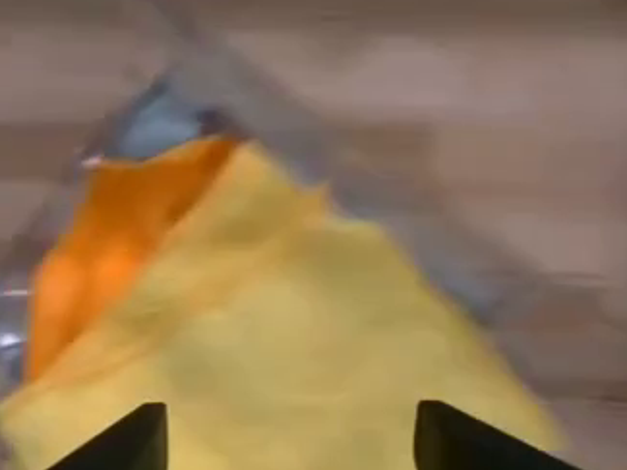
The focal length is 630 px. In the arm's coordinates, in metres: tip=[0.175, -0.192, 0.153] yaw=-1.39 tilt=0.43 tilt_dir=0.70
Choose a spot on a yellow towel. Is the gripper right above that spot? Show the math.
Yellow towel: at (285, 358)
Going straight down, the gripper lands at: (343, 377)
Gap right in the image ≈ -0.021 m
Gap up in the image ≈ 0.007 m
Image right, in the arm's axes = (cos(yaw), sin(yaw)) = (cos(-1.39), sin(-1.39)) = (0.180, -0.984)
Image up, in the arm's axes = (-sin(yaw), cos(yaw)) = (0.984, 0.180)
Move = gap right * image right + gap up * image up = -0.021 * (0.180, -0.984) + 0.007 * (0.984, 0.180) = (0.003, 0.022) m
New position = tip + move = (0.175, -0.192) + (0.003, 0.022) = (0.178, -0.170) m
Length of the move = sqrt(0.003^2 + 0.022^2) = 0.022 m
Lined up (within 0.02 m)? 0.022 >= 0.02, so no
